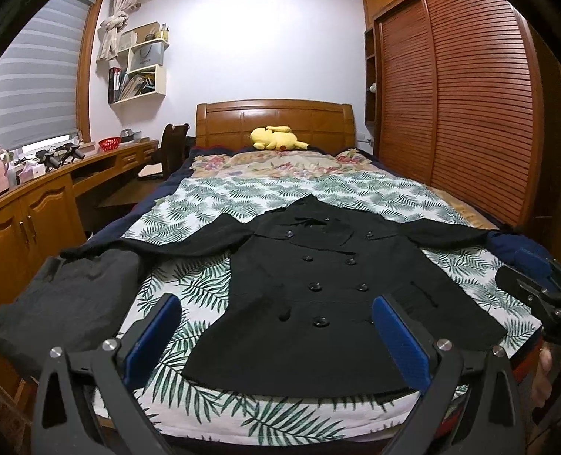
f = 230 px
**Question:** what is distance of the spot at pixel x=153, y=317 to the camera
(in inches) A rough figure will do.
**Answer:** 3 in

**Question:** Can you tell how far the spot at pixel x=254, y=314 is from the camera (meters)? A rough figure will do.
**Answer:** 0.32 m

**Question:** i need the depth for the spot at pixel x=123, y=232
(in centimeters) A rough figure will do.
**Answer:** 61 cm

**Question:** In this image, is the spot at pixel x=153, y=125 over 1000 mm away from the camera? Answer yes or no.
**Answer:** yes

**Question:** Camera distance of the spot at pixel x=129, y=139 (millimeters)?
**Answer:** 1733 mm

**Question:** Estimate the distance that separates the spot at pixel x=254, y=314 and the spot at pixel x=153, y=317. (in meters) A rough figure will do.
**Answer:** 0.25 m

